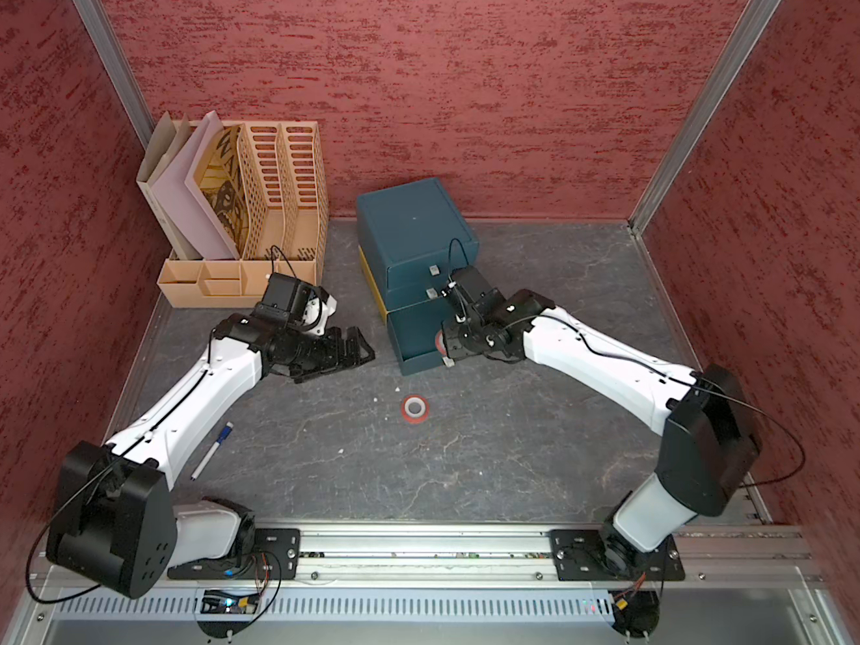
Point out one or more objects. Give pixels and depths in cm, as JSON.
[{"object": "aluminium front rail", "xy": [336, 556], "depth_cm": 76.5}, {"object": "pink folder", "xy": [198, 237], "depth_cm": 100.7}, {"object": "beige plastic file organizer", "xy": [276, 228], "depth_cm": 119.5}, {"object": "beige folder", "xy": [179, 249], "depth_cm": 101.0}]
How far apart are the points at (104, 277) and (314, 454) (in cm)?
53.0
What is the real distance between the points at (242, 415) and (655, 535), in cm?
69.4
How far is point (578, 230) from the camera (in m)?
1.222
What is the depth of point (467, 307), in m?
0.677
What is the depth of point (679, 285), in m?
1.116
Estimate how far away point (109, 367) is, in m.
0.940
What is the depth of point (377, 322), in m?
1.036
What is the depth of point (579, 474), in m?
0.842
